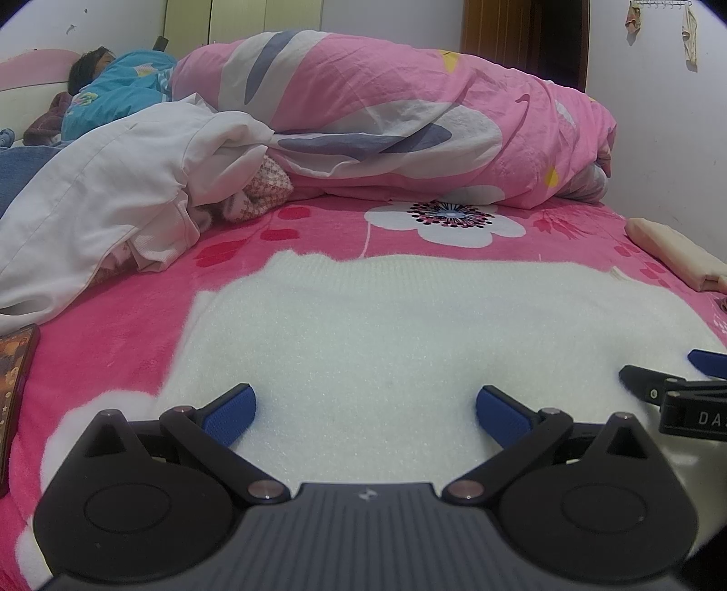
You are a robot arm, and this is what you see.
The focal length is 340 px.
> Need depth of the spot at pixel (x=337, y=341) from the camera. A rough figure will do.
roughly 17 centimetres
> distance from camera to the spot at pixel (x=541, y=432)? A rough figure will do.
roughly 8 centimetres
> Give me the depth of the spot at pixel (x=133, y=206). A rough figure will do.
roughly 26 centimetres
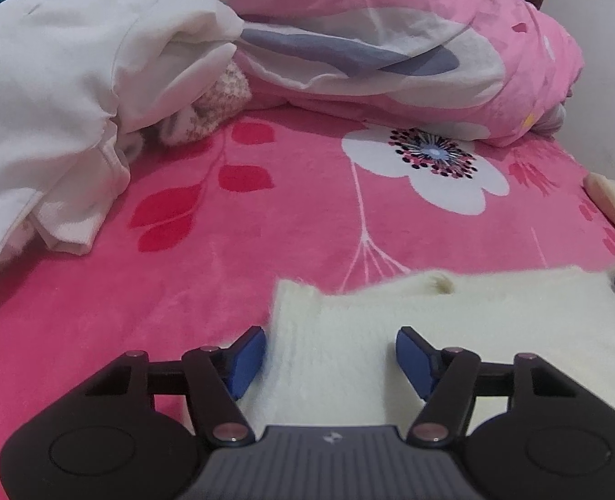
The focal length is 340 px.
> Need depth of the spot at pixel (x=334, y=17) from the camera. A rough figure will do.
roughly 30 centimetres
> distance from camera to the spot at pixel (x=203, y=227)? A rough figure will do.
roughly 23 centimetres
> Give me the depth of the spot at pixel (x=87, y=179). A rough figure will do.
roughly 18 centimetres
